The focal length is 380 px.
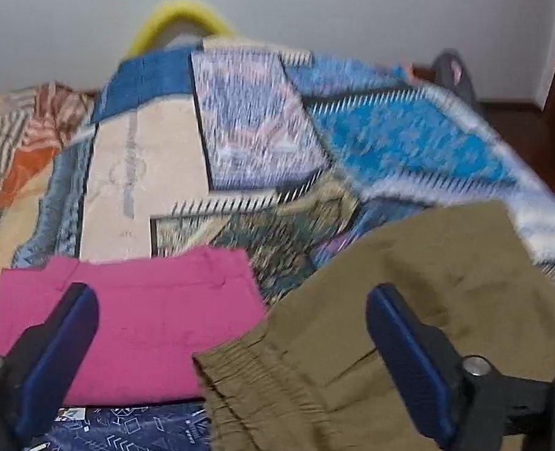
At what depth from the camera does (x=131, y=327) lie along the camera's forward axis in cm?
29.5

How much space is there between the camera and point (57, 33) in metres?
1.11

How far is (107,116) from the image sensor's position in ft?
1.83

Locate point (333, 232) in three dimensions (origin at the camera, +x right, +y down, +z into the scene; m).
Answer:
(0.055, 0.007, 0.360)

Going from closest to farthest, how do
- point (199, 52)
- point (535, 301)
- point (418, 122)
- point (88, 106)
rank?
point (535, 301), point (418, 122), point (199, 52), point (88, 106)

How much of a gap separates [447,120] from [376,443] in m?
0.49

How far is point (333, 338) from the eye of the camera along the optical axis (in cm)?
26.0

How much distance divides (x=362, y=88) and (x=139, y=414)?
0.58 meters

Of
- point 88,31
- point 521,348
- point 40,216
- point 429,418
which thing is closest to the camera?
point 429,418

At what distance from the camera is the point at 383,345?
10.3cm

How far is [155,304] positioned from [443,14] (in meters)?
1.76

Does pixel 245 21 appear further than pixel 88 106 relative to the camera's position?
Yes

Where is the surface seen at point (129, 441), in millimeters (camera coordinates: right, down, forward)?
(-97, 155, 218)

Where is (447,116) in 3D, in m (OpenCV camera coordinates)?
(0.277, -0.165, 0.540)

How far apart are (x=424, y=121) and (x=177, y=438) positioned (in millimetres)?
524

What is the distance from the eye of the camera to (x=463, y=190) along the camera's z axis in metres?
0.40

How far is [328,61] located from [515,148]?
1475mm

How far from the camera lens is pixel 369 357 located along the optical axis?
25.0 centimetres

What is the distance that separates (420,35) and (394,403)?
170.8 centimetres

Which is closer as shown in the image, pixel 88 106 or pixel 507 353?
pixel 507 353

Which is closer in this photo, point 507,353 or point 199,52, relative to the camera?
point 507,353

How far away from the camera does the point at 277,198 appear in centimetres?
47.8

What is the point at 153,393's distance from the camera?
0.25 meters
